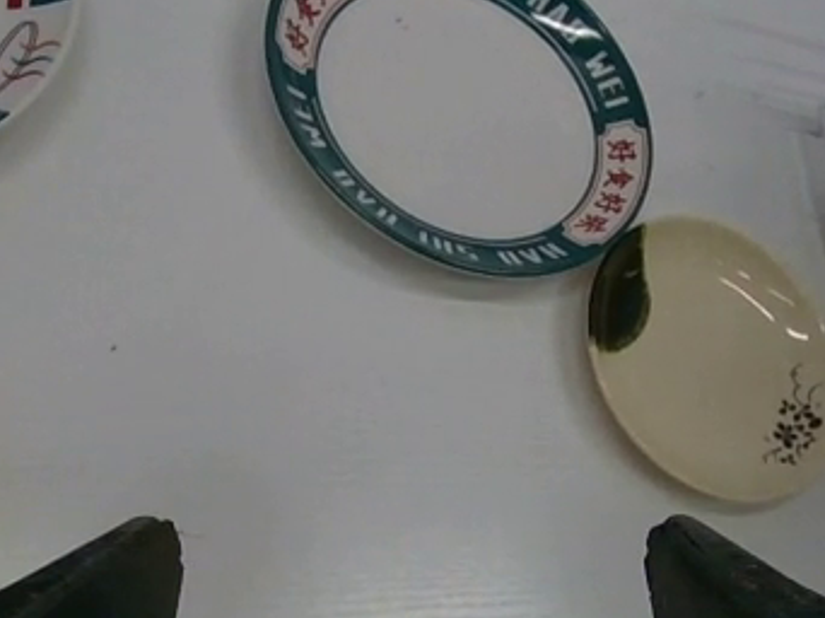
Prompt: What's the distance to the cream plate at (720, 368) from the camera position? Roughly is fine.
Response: Roughly 0.47 m.

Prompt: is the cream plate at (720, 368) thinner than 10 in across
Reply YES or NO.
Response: YES.

